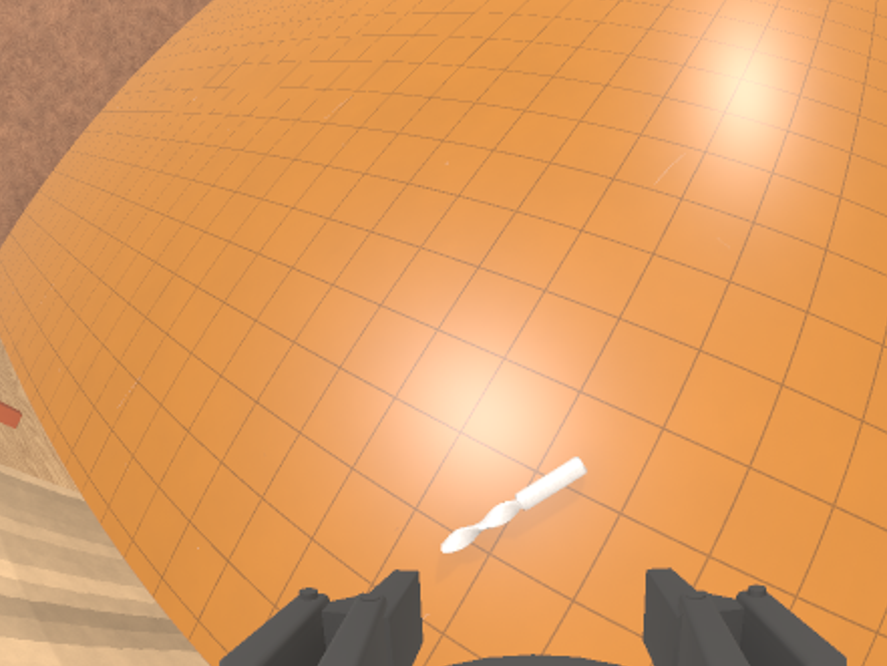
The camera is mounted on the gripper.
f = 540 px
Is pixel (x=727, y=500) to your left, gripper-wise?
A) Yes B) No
B
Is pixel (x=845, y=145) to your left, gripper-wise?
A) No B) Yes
A
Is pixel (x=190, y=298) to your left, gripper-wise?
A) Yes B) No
A
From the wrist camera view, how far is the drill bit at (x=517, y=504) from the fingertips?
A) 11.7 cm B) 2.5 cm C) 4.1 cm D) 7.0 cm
A
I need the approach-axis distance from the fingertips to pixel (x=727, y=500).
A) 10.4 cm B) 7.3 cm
A
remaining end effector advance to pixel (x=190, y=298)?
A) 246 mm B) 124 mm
A
